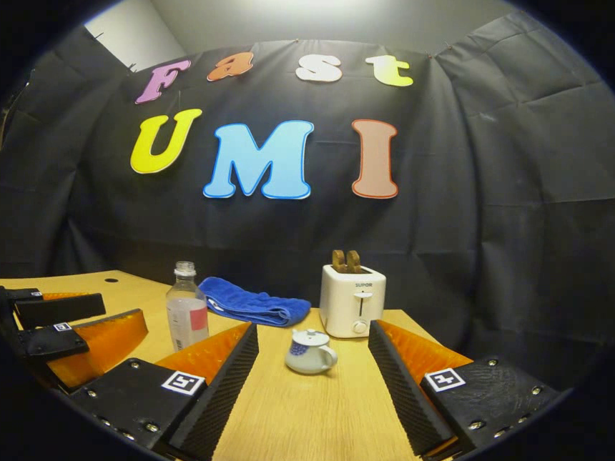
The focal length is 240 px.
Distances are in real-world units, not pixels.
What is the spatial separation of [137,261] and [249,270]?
445 mm

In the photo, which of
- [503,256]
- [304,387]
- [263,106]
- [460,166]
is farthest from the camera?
[263,106]

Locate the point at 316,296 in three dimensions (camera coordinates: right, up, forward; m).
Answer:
(0.027, -0.230, 0.675)

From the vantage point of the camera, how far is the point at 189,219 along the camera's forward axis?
67.1 cm

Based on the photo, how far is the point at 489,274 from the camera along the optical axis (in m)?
0.467

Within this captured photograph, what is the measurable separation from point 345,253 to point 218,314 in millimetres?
416

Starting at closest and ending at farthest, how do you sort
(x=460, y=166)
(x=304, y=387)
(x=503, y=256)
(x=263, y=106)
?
(x=304, y=387) → (x=503, y=256) → (x=460, y=166) → (x=263, y=106)

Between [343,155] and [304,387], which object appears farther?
[343,155]

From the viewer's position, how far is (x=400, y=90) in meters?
0.727

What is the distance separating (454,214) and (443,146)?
0.992 feet

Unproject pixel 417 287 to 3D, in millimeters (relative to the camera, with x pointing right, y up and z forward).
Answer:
(355, -211, 657)

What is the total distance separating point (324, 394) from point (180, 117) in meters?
1.012

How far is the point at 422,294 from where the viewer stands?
64.2cm

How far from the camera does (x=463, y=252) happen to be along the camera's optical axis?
0.564 meters

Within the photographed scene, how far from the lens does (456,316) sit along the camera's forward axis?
543mm

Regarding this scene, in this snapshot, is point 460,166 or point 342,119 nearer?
point 460,166

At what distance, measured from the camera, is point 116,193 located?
2.116 ft

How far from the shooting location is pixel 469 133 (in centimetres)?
58.0

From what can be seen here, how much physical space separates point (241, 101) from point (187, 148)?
286mm

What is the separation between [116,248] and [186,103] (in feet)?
2.334

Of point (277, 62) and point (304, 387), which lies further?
point (277, 62)

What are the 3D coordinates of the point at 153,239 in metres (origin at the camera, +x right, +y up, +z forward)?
(-0.533, -0.035, 0.659)

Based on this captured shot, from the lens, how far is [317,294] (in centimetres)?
67.5
